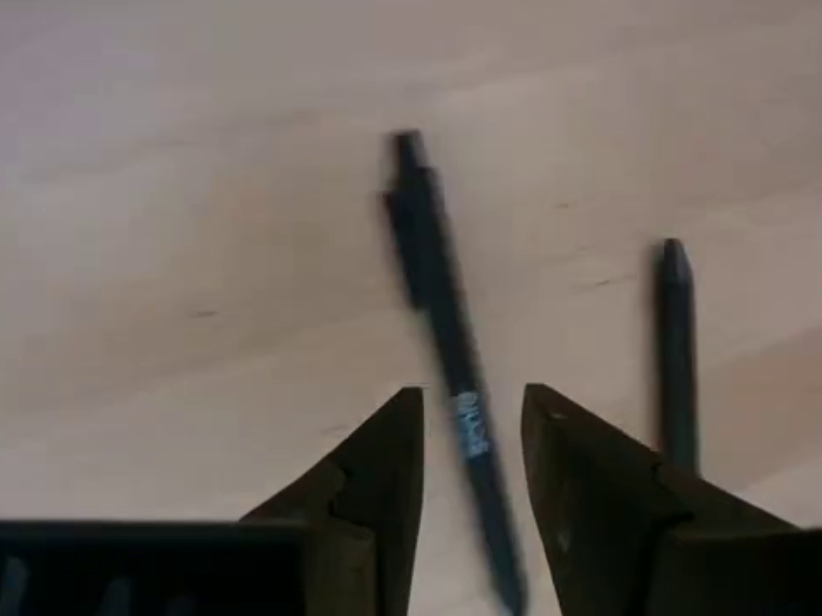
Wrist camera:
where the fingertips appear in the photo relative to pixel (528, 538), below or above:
above
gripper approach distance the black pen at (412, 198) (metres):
0.038
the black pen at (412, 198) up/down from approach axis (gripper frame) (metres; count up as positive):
0.035
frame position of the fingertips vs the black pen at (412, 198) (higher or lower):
lower
